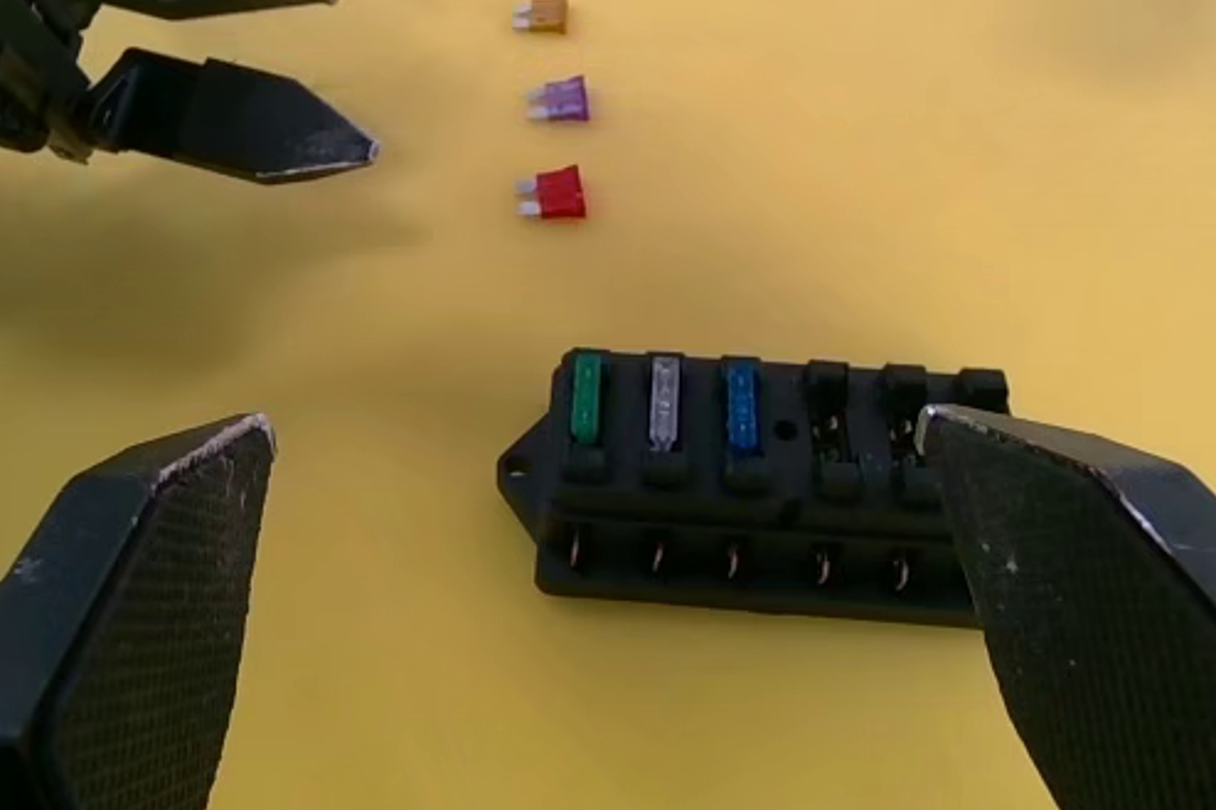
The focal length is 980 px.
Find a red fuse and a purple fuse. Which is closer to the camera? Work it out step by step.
Red fuse: at (557, 193), depth ≈ 26.4 cm
Purple fuse: at (562, 97), depth ≈ 29.0 cm
Comparison: 26.4 < 29.0
Answer: red fuse
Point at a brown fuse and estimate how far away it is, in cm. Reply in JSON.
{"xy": [547, 13], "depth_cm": 32.1}
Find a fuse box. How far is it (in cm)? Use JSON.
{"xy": [774, 491], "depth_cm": 18.4}
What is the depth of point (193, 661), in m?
0.079
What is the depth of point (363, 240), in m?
0.255
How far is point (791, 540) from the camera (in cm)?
18.6
